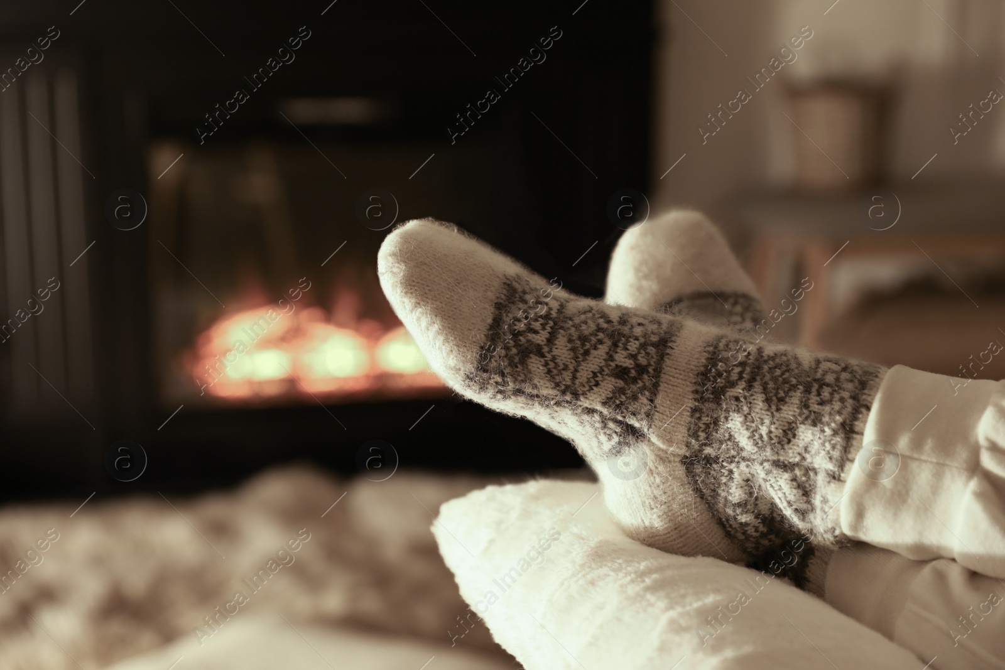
Find the distance between the knitted sock at pixel column 639, row 383 and the camera. Answer in cm. Use a full sentence.
The estimated depth of the knitted sock at pixel column 639, row 383 from the camera is 81.0 cm.
How wide is the knitted sock at pixel column 639, row 383 where the fingers would close on it (cm)? Use a full sentence.
The span of the knitted sock at pixel column 639, row 383 from edge to edge is 9.3 cm.
